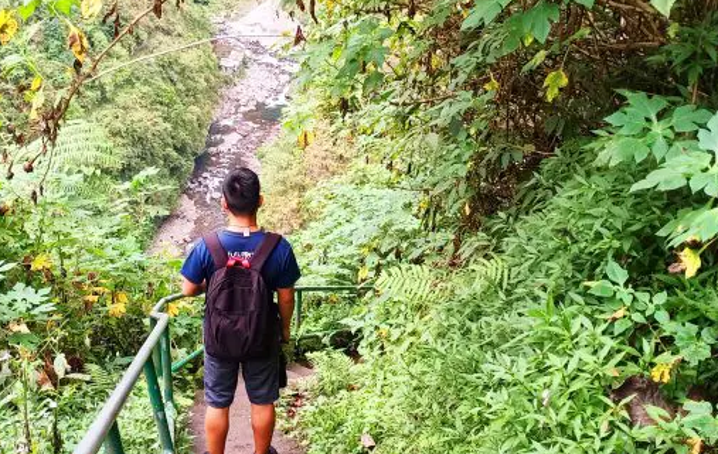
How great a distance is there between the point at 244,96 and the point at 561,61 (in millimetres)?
33470

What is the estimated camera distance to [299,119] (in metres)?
6.51

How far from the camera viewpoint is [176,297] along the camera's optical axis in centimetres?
512

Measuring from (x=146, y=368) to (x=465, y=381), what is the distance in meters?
1.69

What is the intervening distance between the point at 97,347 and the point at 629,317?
478cm

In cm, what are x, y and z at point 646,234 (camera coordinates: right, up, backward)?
(131, -3, -358)

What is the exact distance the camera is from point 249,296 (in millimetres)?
3978

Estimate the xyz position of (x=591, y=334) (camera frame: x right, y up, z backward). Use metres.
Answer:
(0.97, -0.46, -3.26)

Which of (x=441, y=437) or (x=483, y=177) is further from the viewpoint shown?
(x=483, y=177)

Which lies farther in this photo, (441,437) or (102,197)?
(102,197)

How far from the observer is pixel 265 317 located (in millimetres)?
4045

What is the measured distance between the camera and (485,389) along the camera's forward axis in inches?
149

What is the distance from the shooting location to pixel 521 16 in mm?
3034

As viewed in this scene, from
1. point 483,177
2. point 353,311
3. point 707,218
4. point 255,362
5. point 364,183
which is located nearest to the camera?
point 707,218

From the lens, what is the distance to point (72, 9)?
277 cm

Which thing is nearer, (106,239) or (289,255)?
(289,255)

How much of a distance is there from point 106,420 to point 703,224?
2129mm

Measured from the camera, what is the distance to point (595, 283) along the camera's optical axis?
10.9 ft

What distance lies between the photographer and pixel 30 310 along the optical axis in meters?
4.57

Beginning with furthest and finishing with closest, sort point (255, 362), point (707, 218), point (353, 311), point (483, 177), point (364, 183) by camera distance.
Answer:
point (364, 183) > point (353, 311) > point (483, 177) > point (255, 362) > point (707, 218)

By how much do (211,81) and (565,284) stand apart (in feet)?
108

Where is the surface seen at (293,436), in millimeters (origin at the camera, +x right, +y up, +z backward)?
(-514, -1583, -5418)

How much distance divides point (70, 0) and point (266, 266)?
187 centimetres
